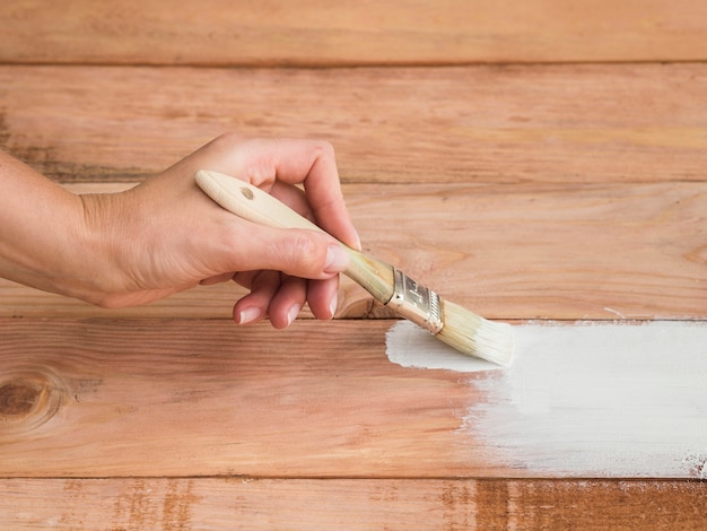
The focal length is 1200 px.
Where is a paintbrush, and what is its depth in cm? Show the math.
Pixel: (373, 276)
Opposite edges: (197, 172), (511, 357)
Apparent size = √((511 − 197)² + (357 − 172)²) = 364 px
Actual size ≈ 19.5 cm
Depth = focal length × actual size ÷ apparent size = 1200 × 19.5 ÷ 364 = 64.3 cm
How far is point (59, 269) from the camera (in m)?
0.630
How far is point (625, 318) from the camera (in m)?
0.687
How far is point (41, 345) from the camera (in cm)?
68.5
